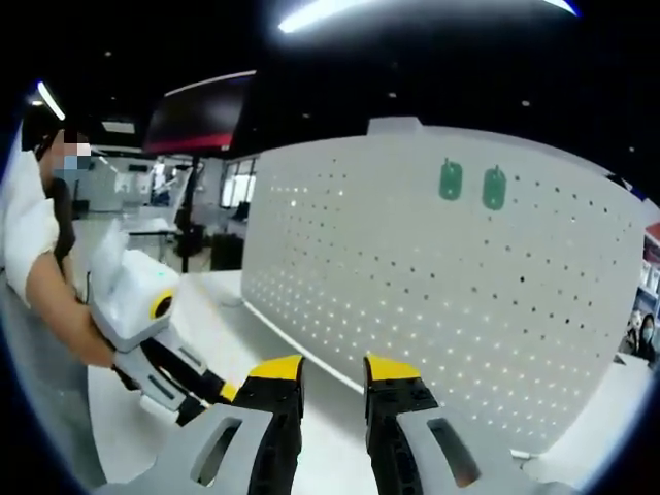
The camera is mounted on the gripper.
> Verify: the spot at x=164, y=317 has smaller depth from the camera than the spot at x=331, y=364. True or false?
true
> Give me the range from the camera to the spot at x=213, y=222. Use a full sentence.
The camera is separated from the spot at x=213, y=222 by 438.3 cm.
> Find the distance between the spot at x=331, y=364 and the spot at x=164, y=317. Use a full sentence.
The distance from the spot at x=331, y=364 to the spot at x=164, y=317 is 26.7 cm.
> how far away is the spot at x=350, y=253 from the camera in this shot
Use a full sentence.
The camera sees the spot at x=350, y=253 at a depth of 30.1 cm.
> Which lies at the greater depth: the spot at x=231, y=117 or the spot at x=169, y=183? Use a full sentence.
Between the spot at x=231, y=117 and the spot at x=169, y=183, the object deeper in the scene is the spot at x=169, y=183.
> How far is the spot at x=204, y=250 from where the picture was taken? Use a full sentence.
From the look of it, the spot at x=204, y=250 is 348.7 cm from the camera.
